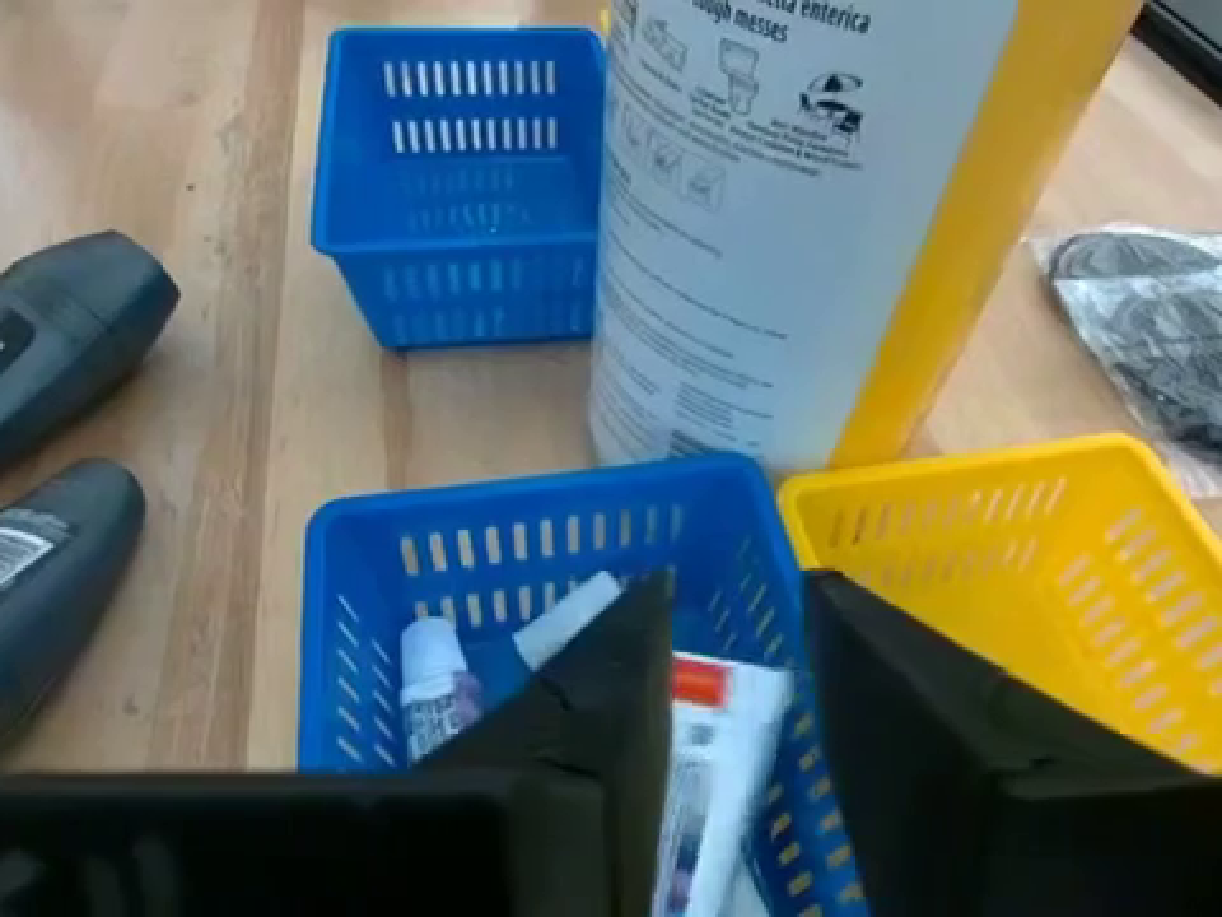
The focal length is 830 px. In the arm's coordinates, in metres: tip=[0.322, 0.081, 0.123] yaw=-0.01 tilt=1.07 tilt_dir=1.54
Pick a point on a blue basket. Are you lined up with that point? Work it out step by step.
Blue basket: at (528, 520)
Going straight down, the gripper lands at: (688, 817)
Gap right in the picture ≈ -0.041 m
Gap up in the picture ≈ 0.070 m
Picture right, in the arm's axes = (cos(yaw), sin(yaw)) = (cos(-0.01), sin(-0.01)) = (1.000, -0.010)
Picture up, in the arm's axes = (-sin(yaw), cos(yaw)) = (0.010, 1.000)
Move = gap right × picture right + gap up × picture up = -0.041 × (1.000, -0.010) + 0.070 × (0.010, 1.000) = (-0.040, 0.070) m
Goal = tip + move = (0.322, 0.081) + (-0.040, 0.070) = (0.282, 0.151) m
Length of the move = √((-0.040)² + 0.070²) = 0.081 m
Lined up (within 0.02 m)? 0.081 ≥ 0.02, so no
